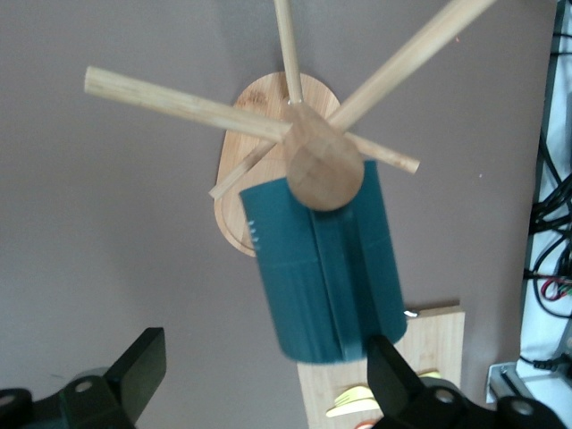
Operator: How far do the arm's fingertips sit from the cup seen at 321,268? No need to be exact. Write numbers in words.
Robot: two inches
